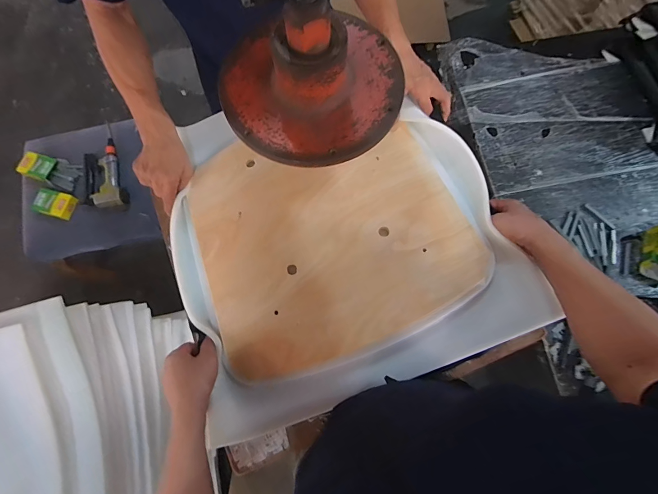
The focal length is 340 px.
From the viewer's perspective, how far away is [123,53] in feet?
1.885

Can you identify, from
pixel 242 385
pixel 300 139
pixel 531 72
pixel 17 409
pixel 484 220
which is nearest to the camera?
pixel 300 139

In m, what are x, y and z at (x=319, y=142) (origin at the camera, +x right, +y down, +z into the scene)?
(-0.008, -0.078, 0.258)

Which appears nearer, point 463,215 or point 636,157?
point 463,215

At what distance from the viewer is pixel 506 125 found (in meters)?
1.101

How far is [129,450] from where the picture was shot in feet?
2.814

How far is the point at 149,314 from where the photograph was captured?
1.114 m

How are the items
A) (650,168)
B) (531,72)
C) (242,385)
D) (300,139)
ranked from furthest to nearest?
(531,72) > (650,168) > (242,385) > (300,139)

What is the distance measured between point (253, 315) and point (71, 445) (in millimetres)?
532

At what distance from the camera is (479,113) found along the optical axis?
3.674 ft

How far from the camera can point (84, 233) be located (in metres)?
1.121

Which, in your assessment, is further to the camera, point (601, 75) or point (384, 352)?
point (601, 75)

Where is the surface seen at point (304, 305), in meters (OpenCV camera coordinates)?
(-0.041, 0.096, 0.559)

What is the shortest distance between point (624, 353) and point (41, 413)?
991 millimetres

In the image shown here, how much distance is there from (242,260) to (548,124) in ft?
3.515

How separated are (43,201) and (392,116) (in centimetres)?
123.2

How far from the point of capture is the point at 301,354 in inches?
21.06

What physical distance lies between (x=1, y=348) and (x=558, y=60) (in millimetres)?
1706

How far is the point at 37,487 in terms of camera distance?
66.4 cm

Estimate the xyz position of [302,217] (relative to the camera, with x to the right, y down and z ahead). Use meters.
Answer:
(-0.046, -0.052, 0.605)

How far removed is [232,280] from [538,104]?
113.1 centimetres

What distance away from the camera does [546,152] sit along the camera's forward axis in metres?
1.069

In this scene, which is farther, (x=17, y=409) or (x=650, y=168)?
(x=650, y=168)
